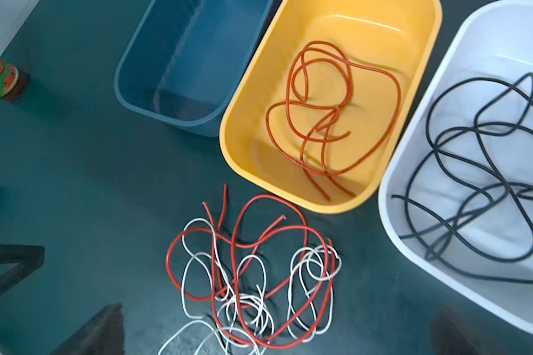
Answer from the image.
Question: what's the side-to-side gap from the fingers to the blue bin at (193, 43)
Use centimetres.
Answer: left: 11.6

Question: Left or right: where is the yellow bin at (372, 10) relative to the jaws?
Answer: right

Question: how far is the blue bin at (193, 43) in front of gripper along the direction its pointing
Use centimetres. Number only.
Answer: 40.7

Question: Give the up/down error between the gripper's forward axis and the yellow bin at (372, 10), measured in the wrist camera view. Use centimetres.
Answer: up: 5.5

Question: how far forward must the claw go to be level with the yellow bin at (372, 10)
Use centimetres. Number only.
Answer: 35.4

